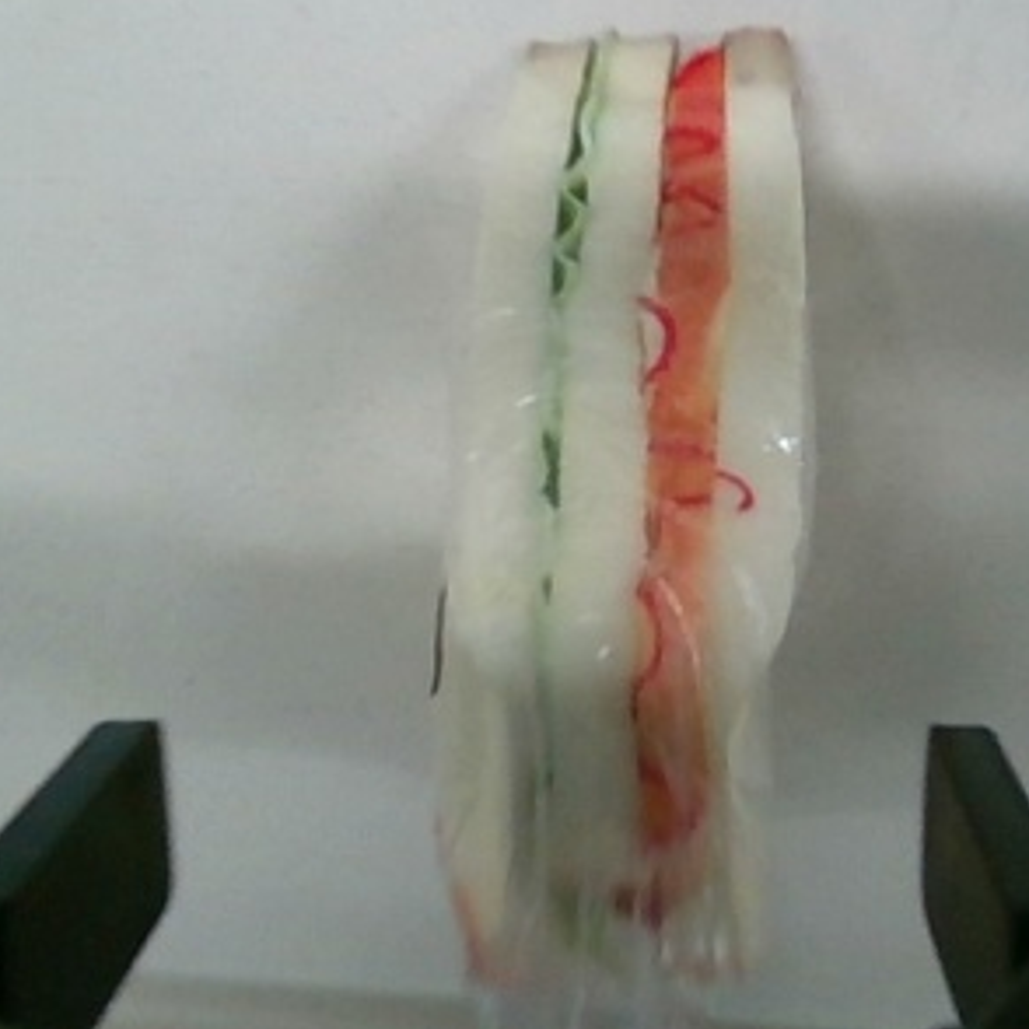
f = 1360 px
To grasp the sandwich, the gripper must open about 4.6cm.
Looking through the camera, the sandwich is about 17.5cm away.
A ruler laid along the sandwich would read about 14.3cm.
